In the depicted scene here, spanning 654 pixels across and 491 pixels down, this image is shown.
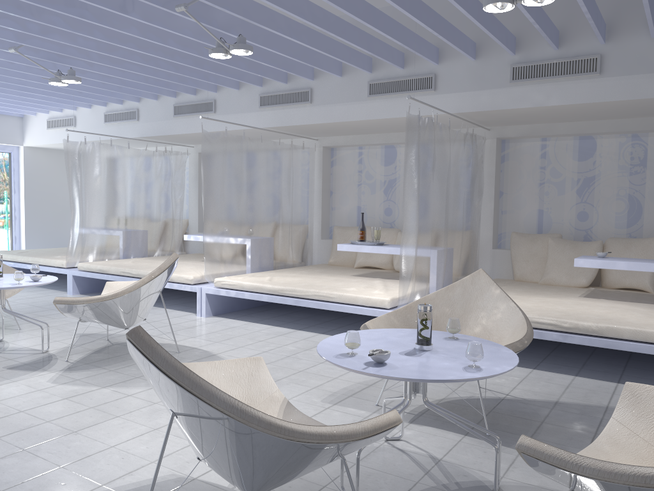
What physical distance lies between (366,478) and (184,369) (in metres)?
1.11

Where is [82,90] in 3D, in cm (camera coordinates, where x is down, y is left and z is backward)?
(-187, 295, -683)

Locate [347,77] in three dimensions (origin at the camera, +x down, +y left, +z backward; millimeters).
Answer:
(-1720, -212, -5789)

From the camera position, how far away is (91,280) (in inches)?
277

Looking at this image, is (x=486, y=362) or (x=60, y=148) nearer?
(x=486, y=362)

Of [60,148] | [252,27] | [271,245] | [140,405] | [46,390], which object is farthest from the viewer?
[60,148]

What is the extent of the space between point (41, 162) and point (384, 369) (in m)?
8.98

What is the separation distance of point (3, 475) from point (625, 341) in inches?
138

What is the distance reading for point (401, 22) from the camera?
544 centimetres

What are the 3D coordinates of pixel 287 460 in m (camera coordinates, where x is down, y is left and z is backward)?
(0.62, 0.11, -1.64)

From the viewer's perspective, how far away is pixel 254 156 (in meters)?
6.19

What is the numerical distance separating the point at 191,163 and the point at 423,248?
4846mm

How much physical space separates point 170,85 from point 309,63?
2.11 m

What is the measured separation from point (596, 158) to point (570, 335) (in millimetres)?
2619

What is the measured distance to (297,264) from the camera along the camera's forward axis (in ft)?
22.9

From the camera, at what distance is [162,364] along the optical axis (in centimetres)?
162

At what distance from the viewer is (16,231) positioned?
922 cm

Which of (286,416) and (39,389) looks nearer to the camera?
(286,416)

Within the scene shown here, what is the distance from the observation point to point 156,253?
26.1ft

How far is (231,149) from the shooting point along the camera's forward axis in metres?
5.93

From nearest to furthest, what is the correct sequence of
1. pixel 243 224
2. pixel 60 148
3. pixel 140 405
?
pixel 140 405, pixel 243 224, pixel 60 148

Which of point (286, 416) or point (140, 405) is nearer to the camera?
point (286, 416)

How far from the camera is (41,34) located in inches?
181
